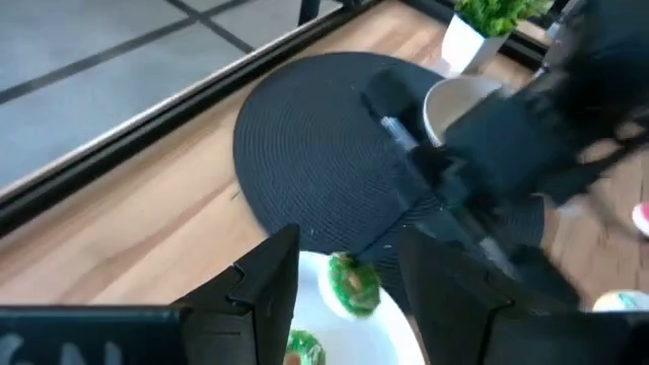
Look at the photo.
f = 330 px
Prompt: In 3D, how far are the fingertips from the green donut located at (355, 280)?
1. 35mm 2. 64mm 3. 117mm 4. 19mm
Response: 3

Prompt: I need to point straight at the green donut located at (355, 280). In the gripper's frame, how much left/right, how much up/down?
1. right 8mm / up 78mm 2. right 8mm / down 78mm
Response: 2

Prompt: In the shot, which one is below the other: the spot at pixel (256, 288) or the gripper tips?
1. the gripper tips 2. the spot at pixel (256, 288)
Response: 2

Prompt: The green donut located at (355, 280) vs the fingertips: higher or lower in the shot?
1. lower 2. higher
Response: 1

